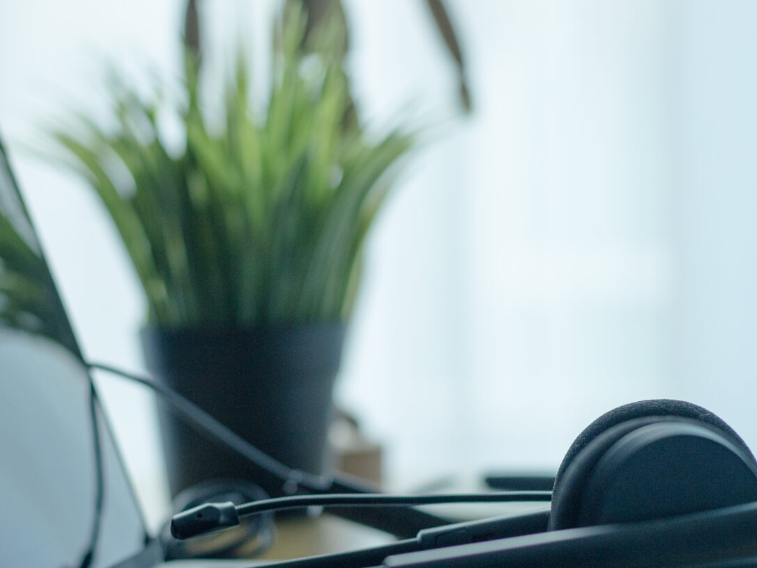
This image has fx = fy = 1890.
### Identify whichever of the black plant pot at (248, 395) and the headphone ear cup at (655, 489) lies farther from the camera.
The black plant pot is the more distant one.

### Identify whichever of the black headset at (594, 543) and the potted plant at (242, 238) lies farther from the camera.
The potted plant is the more distant one.

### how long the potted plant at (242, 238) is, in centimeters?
About 17.7 cm, I think.

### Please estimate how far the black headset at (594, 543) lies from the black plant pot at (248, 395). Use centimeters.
Estimated: 32.1 cm.

